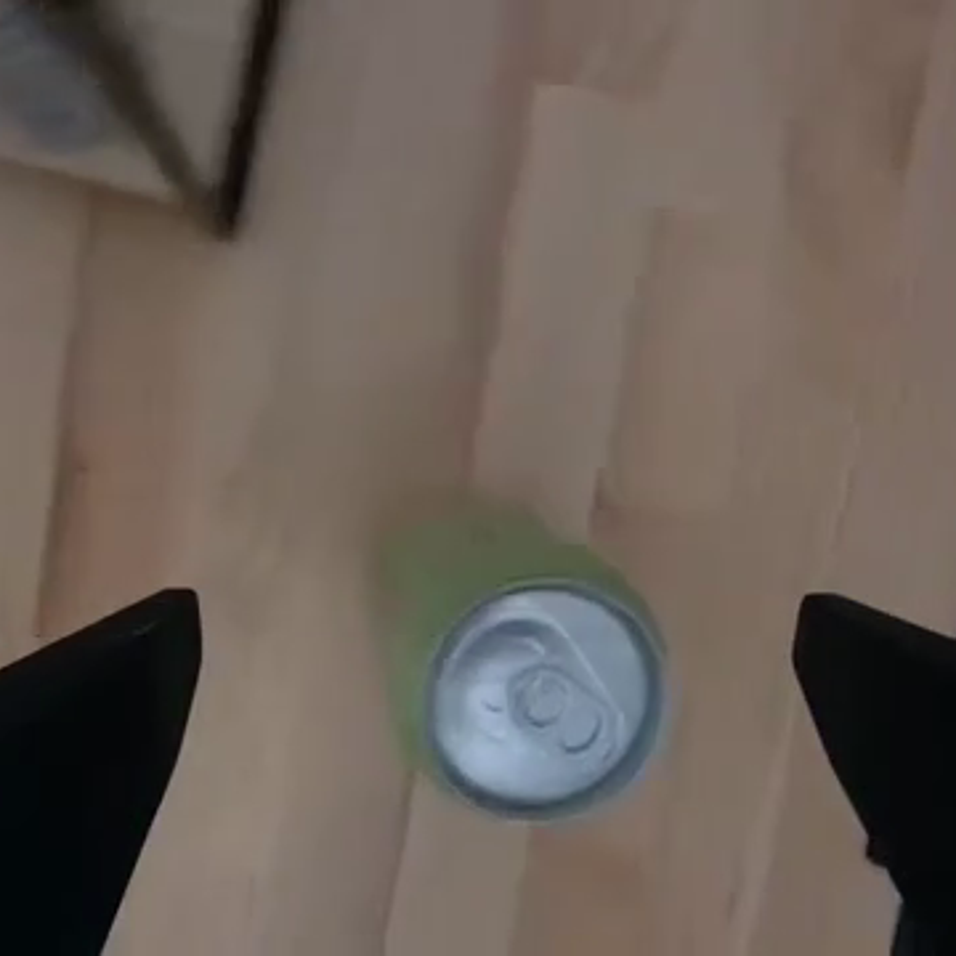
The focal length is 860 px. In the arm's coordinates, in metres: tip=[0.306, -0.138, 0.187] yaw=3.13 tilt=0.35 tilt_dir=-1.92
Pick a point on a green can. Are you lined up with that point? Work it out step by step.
Green can: at (543, 694)
Where the gripper would land: (393, 531)
Error right in the picture: about 0.021 m
Error up in the picture: about -0.026 m
Picture right, in the arm's axes = (cos(yaw), sin(yaw)) = (cos(3.13), sin(3.13)) = (-1.000, 0.012)
Picture up, in the arm's axes = (-sin(yaw), cos(yaw)) = (-0.012, -1.000)
Move = error right * picture right + error up * picture up = 0.021 * (-1.000, 0.012) + (-0.026) * (-0.012, -1.000) = (-0.021, 0.026) m
Goal = tip + move = (0.306, -0.138) + (-0.021, 0.026) = (0.285, -0.112) m
Distance to move = sqrt((-0.021)^2 + 0.026^2) = 0.033 m
Lined up (within 0.02 m)? 0.033 >= 0.02, so no
